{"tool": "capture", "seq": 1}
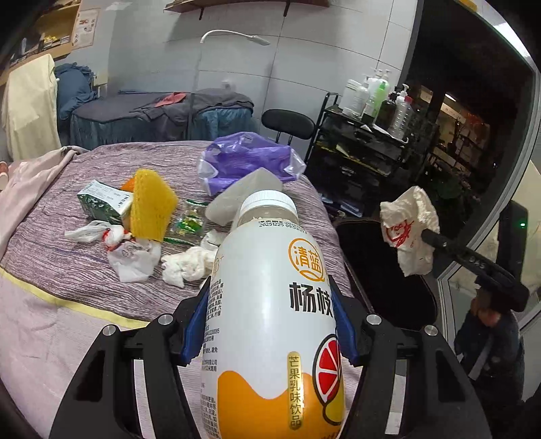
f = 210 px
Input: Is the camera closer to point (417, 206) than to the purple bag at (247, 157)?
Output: Yes
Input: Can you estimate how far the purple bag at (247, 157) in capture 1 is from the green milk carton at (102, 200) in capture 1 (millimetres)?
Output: I'd say 226mm.
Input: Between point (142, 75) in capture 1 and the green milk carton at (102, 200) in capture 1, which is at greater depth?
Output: Point (142, 75) in capture 1, by depth.
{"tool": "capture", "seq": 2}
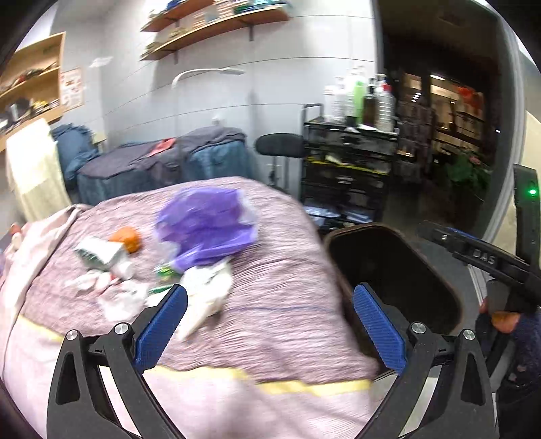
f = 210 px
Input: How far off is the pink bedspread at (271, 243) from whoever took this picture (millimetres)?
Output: Close to 293mm.
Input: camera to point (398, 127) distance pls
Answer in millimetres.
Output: 542mm or so.
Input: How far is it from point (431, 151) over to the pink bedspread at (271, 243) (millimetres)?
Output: Around 2922mm, point to point.
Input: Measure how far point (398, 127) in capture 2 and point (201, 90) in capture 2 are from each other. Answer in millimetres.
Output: roughly 1321mm
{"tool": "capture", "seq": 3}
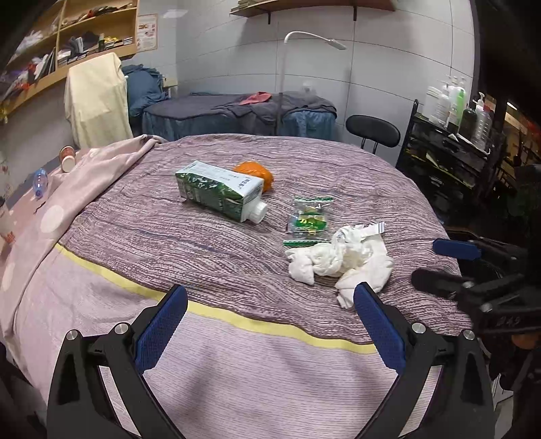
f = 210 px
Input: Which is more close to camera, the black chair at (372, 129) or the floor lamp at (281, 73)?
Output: The black chair sits closer.
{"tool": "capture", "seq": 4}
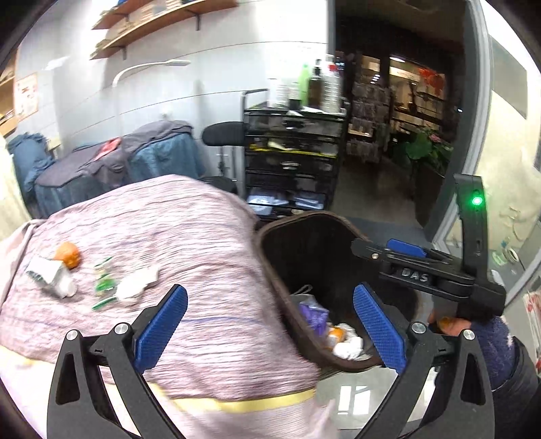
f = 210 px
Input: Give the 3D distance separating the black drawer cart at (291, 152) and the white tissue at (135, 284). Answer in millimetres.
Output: It's about 604mm.
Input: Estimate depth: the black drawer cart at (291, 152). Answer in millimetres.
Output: Depth: 672mm.
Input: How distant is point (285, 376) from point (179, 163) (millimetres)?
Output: Best guess: 1054mm.
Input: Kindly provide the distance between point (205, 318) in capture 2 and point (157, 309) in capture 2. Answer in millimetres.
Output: Roughly 141mm in a straight line.
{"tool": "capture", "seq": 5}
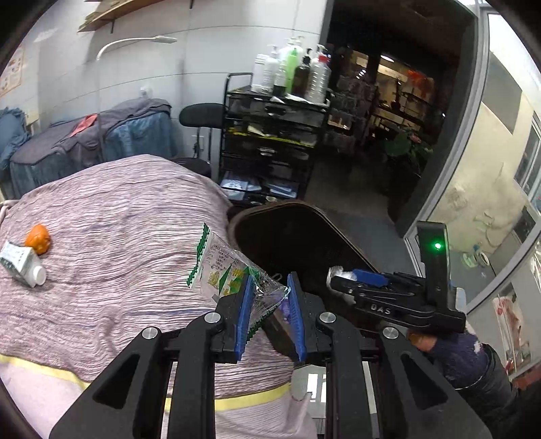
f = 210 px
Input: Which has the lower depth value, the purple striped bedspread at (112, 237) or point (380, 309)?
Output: Point (380, 309) is the nearer one.
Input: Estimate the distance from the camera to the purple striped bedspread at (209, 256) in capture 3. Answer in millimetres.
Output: Estimated at 209mm.
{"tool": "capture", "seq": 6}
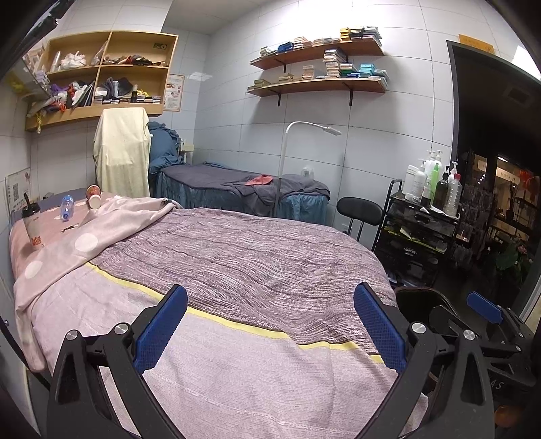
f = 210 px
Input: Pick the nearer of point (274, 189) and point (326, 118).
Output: Closer: point (274, 189)
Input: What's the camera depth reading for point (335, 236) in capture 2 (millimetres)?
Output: About 394mm.
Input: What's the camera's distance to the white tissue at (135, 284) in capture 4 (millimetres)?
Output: That's 236mm.
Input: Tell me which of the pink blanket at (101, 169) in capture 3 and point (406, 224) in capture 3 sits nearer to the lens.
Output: The closer one is point (406, 224) in capture 3.
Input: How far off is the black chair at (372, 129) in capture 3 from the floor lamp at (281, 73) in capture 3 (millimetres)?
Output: 802mm or so.
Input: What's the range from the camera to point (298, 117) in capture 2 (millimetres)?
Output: The depth is 1091mm.
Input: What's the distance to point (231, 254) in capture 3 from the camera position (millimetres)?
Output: The depth is 220mm.
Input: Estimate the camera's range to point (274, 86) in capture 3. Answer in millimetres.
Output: It's about 1333mm away.
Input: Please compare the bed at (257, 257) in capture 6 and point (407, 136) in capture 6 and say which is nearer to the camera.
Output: That's the bed at (257, 257) in capture 6.
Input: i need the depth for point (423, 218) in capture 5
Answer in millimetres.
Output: 1239mm or so.
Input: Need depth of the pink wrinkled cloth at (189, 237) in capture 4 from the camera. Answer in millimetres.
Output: 275mm or so.
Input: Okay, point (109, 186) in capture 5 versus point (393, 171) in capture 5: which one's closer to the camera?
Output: That's point (109, 186) in capture 5.
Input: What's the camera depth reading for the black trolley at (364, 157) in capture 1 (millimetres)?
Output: The depth is 686mm.
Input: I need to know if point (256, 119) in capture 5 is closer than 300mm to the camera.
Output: No
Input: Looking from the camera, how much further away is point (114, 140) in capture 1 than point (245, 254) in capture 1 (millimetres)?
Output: Approximately 735mm.
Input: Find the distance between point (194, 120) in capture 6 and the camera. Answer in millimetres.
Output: About 2653mm.
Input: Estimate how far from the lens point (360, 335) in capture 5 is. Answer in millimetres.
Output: About 69mm from the camera.
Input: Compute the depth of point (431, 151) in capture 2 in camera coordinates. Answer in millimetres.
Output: I'd estimate 2022mm.
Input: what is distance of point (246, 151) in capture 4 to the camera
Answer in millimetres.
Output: I'd estimate 715mm.
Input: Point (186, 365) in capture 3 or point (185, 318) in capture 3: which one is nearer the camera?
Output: point (186, 365) in capture 3
